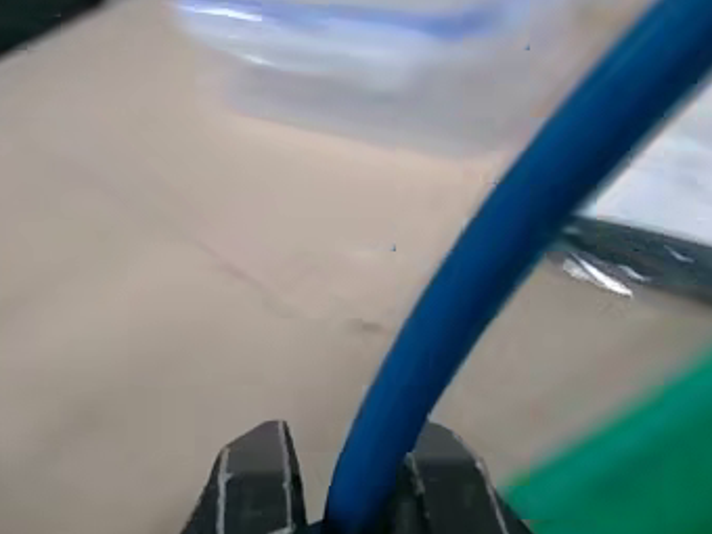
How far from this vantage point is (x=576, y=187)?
0.212ft

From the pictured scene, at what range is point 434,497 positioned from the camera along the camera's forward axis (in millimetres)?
74

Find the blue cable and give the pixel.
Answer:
(576, 151)

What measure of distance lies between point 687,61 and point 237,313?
31.2 centimetres

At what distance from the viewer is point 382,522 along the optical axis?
0.078 m

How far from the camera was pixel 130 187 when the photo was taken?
0.456 m

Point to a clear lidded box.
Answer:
(380, 19)

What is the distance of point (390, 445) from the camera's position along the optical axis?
73 millimetres

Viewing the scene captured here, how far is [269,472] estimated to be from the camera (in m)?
0.078

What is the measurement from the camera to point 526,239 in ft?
0.216

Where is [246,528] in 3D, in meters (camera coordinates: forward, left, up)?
(0.070, 0.009, -0.023)

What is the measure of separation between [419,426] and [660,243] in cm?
28.6

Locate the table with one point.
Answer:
(11, 267)

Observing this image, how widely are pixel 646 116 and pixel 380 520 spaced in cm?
4.2

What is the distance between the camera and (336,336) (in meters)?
0.340

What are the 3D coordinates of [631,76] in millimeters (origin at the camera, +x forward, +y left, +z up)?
(62, -19, 13)
